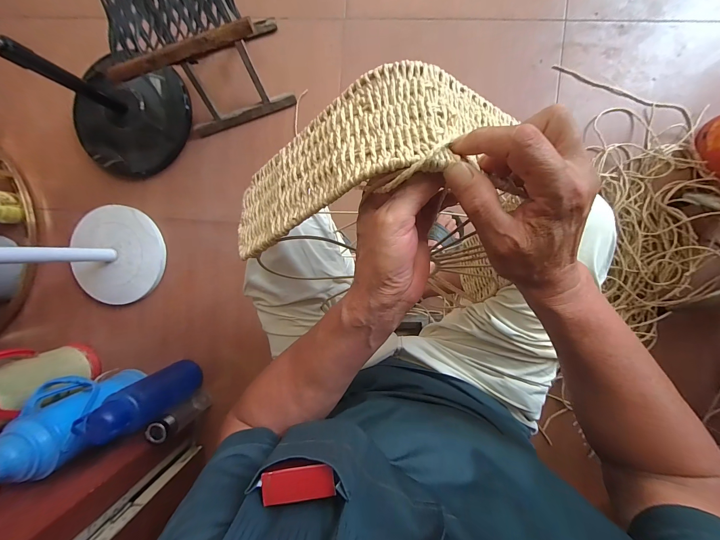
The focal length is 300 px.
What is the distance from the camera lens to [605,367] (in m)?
0.261

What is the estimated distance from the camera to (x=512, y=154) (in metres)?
0.196

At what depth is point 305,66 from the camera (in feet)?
2.829

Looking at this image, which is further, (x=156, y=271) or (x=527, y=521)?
(x=156, y=271)

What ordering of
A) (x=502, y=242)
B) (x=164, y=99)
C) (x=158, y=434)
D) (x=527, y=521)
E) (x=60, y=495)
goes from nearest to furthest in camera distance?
(x=502, y=242) < (x=527, y=521) < (x=60, y=495) < (x=158, y=434) < (x=164, y=99)

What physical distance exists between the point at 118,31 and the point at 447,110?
0.772m

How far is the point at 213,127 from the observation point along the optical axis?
87.5 cm

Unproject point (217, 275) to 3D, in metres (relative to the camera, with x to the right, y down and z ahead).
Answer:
(-0.427, 0.017, 0.906)

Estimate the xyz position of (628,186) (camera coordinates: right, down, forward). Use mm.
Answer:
(685, -214, 773)

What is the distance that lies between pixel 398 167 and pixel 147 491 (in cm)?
95.7

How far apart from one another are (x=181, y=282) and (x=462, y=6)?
1107 mm

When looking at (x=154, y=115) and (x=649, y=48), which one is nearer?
(x=649, y=48)

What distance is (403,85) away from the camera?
0.843 feet

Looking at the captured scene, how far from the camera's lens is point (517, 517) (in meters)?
0.256

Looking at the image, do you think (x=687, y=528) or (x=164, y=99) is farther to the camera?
(x=164, y=99)

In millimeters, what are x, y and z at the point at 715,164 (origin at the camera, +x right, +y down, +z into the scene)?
(874, -260, 743)

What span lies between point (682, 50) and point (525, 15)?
0.402 meters

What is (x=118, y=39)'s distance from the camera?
2.047ft

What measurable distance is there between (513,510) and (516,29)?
1.015 meters

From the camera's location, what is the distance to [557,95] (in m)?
0.804

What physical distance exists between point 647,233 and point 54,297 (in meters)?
1.724

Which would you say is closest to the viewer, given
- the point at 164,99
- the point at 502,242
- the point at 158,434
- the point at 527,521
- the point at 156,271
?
the point at 502,242

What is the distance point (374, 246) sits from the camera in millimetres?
236
